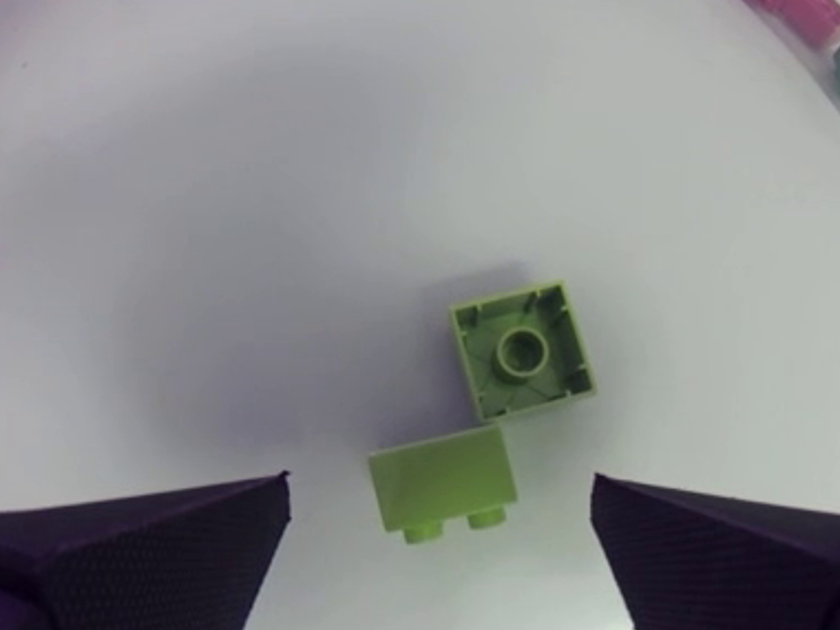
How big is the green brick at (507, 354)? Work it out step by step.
Physical size ≈ 3.2 cm
Edge pixels: (462, 366), (580, 336)
Apparent size = sqrt((580 - 462)^2 + (366 - 336)^2) = 122 px
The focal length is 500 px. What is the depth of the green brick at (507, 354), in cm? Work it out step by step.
Depth = focal length * physical size / apparent size = 500 * 3.2 / 122 = 13.1 cm
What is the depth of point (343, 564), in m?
0.139
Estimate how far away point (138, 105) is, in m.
0.172
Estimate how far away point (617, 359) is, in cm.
14.9
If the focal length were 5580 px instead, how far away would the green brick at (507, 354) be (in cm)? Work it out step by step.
Depth = focal length * physical size / apparent size = 5580 * 3.2 / 122 = 146.4 cm
